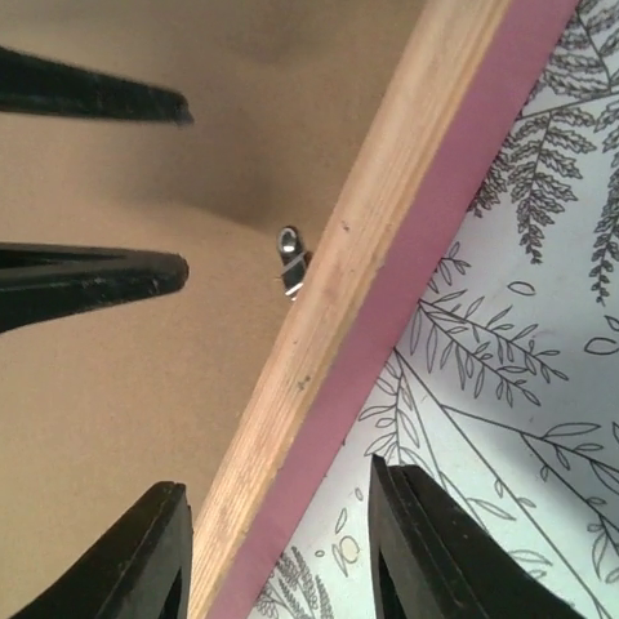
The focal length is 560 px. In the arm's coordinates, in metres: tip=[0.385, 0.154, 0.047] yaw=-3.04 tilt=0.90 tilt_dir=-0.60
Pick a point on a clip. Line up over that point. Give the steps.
Clip: at (290, 258)
Spot straight below the gripper: (393, 480)
Gap right in the image ≈ -0.021 m
Gap up in the image ≈ 0.050 m
Image right, in the arm's axes = (cos(yaw), sin(yaw)) = (cos(-3.04), sin(-3.04)) = (-0.995, -0.101)
Image up, in the arm's axes = (-sin(yaw), cos(yaw)) = (0.101, -0.995)
Move = gap right × image right + gap up × image up = -0.021 × (-0.995, -0.101) + 0.050 × (0.101, -0.995) = (0.026, -0.048) m
New position = tip + move = (0.385, 0.154) + (0.026, -0.048) = (0.411, 0.106) m
Distance to move = √(0.026² + (-0.048)²) = 0.055 m
Lined up before the move (within 0.02 m)? 0.055 ≥ 0.02, so no
